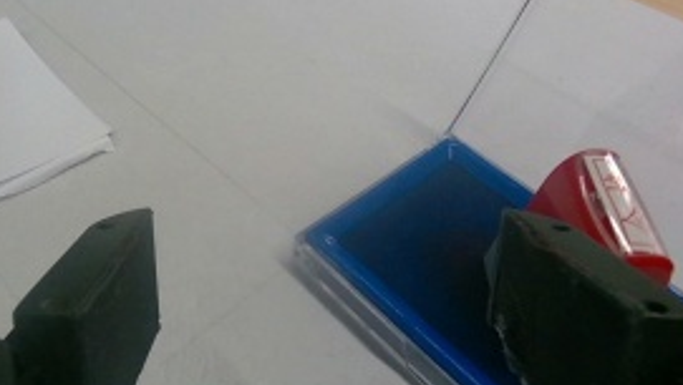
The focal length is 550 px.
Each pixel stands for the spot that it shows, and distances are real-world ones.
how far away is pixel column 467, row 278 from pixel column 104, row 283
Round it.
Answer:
around 5 in
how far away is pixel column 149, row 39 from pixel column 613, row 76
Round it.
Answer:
around 10 in
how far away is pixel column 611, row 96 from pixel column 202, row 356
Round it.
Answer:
around 10 in
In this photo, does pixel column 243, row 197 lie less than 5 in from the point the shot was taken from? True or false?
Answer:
false
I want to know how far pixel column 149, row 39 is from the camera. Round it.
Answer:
around 11 in
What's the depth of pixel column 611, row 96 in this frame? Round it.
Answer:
around 12 in
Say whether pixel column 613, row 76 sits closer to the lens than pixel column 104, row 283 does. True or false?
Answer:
false
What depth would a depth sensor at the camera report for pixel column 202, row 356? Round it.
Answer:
around 7 in
